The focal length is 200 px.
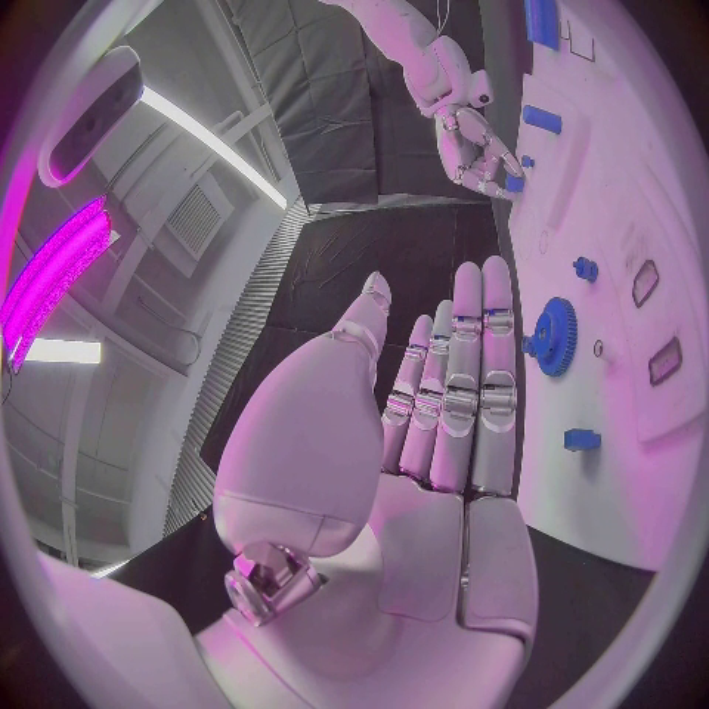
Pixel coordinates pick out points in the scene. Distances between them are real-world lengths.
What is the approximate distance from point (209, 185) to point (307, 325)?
80.01 inches

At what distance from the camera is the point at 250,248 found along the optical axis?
1936 mm

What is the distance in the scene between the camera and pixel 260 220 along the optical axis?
80.95 inches

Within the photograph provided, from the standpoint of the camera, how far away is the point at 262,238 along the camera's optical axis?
1.990 metres

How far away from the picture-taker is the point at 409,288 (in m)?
0.848

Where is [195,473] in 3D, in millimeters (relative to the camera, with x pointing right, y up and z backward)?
(-1118, -646, -1039)

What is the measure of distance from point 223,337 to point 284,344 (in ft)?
3.064

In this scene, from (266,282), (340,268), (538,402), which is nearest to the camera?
(538,402)

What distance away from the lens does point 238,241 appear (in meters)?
1.936

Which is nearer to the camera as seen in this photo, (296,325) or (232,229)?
(296,325)

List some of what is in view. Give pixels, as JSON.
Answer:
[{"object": "gear", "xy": [554, 334]}]

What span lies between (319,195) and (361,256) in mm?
487

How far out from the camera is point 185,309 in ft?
5.312

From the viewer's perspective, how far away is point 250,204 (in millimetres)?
2085

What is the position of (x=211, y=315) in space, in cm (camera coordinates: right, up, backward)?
(-142.5, 32.1, -166.1)

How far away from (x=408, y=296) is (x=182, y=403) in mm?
1861

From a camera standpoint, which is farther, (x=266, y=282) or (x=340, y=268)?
(x=266, y=282)

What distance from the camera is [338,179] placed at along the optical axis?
3.368 ft
